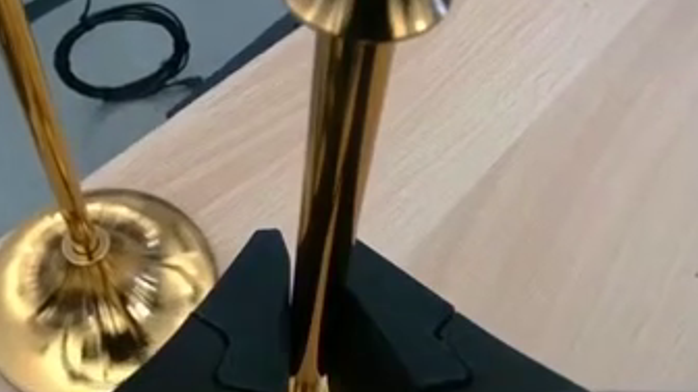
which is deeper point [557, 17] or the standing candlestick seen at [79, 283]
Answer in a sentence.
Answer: Comparing the standing candlestick seen at [79, 283] and point [557, 17], the more distant object is point [557, 17].
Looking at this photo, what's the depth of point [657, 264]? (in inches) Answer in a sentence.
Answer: Point [657, 264] has a depth from the camera of 8.6 inches.
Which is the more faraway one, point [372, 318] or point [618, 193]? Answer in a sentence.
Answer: Of point [372, 318] and point [618, 193], the one sitting further away is point [618, 193].
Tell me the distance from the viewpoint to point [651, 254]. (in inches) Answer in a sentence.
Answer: Along the camera's viewing axis, point [651, 254] is 8.7 inches out.
